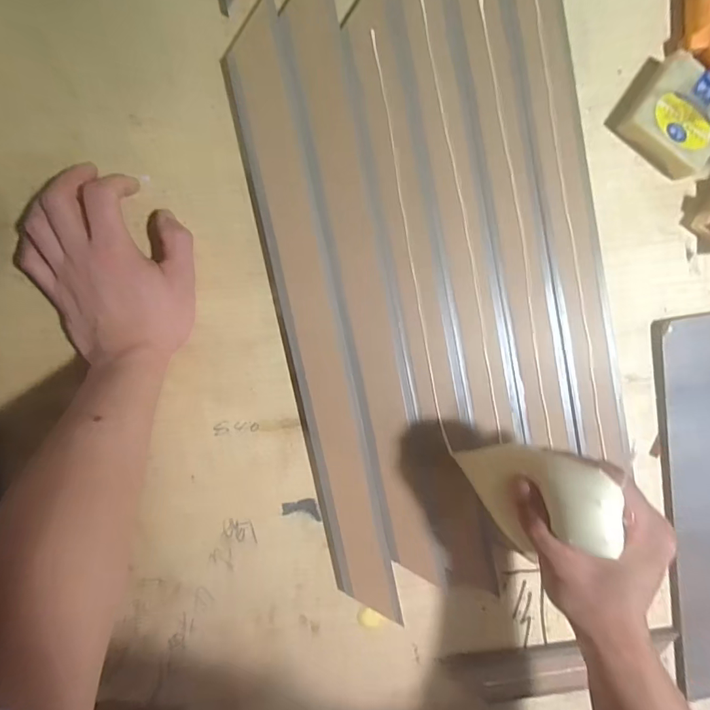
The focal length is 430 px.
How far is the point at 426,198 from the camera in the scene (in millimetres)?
353

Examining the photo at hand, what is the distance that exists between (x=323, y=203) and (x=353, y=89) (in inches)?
3.55

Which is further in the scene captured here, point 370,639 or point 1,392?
point 370,639

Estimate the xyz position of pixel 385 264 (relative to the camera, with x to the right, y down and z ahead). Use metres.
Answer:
(0.025, -0.074, 0.356)

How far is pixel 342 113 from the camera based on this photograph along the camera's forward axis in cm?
34.2

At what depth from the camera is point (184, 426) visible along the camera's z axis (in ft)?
1.18

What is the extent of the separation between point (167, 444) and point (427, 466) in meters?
0.22

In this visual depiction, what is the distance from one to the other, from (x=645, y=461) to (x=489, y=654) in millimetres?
232

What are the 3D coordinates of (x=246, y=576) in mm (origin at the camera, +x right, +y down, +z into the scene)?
(-95, 193, 375)

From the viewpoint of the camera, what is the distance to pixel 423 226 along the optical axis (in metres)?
0.35

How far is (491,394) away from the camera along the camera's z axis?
0.38 m

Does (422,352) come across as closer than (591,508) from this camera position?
No

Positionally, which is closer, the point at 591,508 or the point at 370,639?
the point at 591,508

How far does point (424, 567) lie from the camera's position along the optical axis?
0.38 metres

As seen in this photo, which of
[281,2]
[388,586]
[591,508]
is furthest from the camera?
[388,586]

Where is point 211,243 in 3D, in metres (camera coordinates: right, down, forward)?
(-0.116, -0.090, 0.347)

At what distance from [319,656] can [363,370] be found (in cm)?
26.5

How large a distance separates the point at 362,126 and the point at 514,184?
13.2 cm

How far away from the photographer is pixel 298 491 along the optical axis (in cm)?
37.5

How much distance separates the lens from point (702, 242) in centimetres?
39.6

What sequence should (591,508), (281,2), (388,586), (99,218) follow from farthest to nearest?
(388,586) > (281,2) > (99,218) > (591,508)

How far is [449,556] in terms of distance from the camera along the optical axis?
15.08 inches

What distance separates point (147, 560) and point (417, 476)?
242 millimetres
